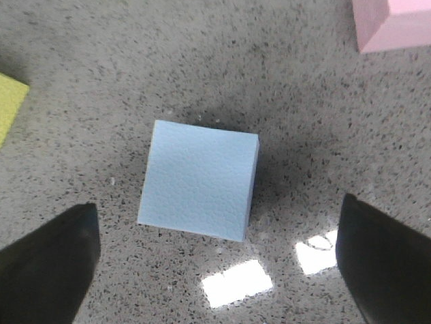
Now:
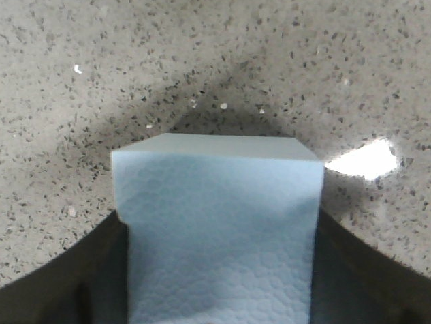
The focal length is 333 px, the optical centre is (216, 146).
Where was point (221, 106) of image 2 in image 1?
[216, 120]
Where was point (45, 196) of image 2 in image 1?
[98, 170]
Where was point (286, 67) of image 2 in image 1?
[256, 100]
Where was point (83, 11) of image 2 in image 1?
[141, 60]
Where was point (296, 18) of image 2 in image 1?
[263, 74]
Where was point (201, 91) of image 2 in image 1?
[205, 111]
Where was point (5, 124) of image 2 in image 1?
[81, 122]
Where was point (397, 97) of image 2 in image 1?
[320, 122]
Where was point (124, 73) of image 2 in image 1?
[160, 97]
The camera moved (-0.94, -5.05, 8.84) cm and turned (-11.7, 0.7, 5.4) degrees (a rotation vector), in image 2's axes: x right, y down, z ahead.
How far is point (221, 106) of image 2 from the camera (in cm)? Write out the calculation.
In image 1: (216, 120)
Lens distortion: small
Corrected for the turn = (216, 120) rotated by (11.7, -0.7, -5.4) degrees = (206, 50)
Parallax in y = 50 − 106 = -56 px
Pixels from centre = 50 − 146 = -96 px
Depth = (focal length × move down − pixels from centre × move ahead) / parallax = (333 × (-5.05) − (-96) × 8.84) / (-56) = (-1681.65 − (-848.64)) / (-56) = -833.01 / (-56) = 14.9 cm
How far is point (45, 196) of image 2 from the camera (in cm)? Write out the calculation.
In image 1: (98, 170)
Lens distortion: small
Corrected for the turn = (98, 170) rotated by (11.7, -0.7, -5.4) degrees = (93, 113)
Parallax in y = 113 − 196 = -83 px
Pixels from centre = 113 − 146 = -33 px
Depth = (focal length × move down − pixels from centre × move ahead) / parallax = (333 × (-5.05) − (-33) × 8.84) / (-83) = (-1681.65 − (-291.72)) / (-83) = -1389.93 / (-83) = 16.7 cm
